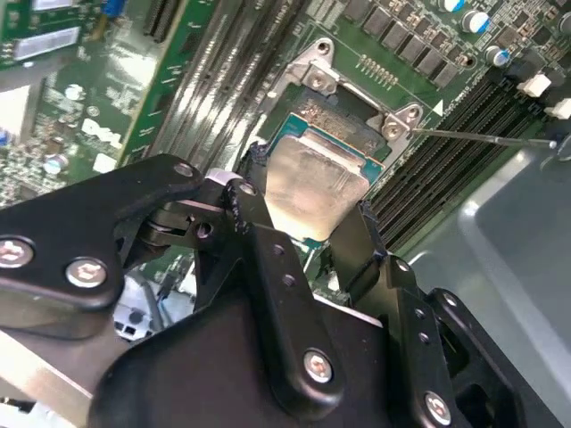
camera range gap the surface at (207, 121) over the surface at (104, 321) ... 0.119m
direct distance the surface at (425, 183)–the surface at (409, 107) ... 0.045m
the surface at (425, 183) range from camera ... 0.198m
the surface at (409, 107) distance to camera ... 0.175m
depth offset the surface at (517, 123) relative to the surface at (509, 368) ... 0.084m
